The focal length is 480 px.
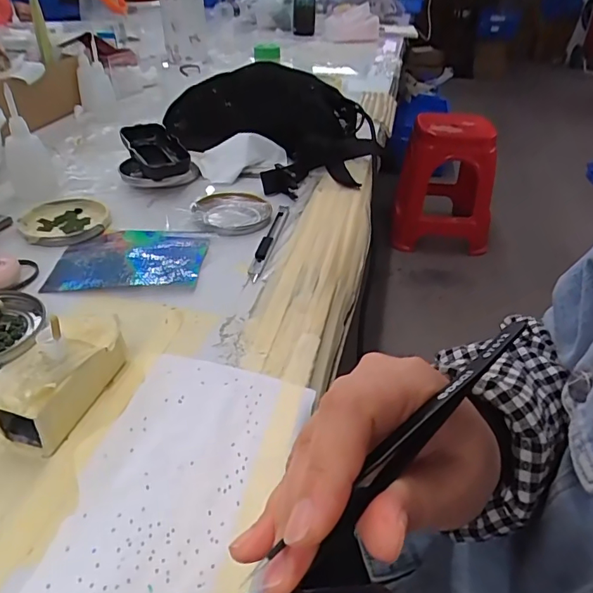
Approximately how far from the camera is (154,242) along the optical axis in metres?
0.448

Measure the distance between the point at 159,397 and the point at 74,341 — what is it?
2.37 inches

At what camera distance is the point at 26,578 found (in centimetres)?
20.8

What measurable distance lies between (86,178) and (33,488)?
0.417 meters

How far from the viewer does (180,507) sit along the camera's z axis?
0.236 metres

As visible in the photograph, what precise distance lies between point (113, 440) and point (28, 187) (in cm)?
38.0

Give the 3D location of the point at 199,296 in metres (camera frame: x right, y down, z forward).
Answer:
(-0.076, 0.000, 0.378)

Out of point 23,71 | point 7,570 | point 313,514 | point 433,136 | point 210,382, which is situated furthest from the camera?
point 433,136

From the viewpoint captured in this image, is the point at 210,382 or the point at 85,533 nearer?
the point at 85,533

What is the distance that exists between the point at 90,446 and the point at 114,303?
5.04 inches

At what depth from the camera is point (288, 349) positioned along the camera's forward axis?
13.15 inches

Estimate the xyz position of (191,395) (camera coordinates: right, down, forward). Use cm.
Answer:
(-6.5, 6.1, 29.6)

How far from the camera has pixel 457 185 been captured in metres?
2.237

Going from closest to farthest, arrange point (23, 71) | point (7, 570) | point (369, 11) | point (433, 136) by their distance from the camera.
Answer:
point (7, 570)
point (23, 71)
point (369, 11)
point (433, 136)

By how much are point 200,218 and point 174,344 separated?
6.75 inches

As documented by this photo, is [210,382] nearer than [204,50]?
Yes

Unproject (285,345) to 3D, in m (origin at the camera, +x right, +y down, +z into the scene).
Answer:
(-0.008, 0.034, 0.336)

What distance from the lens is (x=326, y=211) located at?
49.7 centimetres

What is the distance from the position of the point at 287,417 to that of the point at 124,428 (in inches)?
3.66

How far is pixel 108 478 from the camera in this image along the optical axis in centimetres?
24.8

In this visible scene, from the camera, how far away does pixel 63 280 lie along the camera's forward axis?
1.277 ft

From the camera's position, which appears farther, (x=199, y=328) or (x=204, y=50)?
(x=204, y=50)

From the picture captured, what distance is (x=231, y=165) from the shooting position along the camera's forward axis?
1.863ft
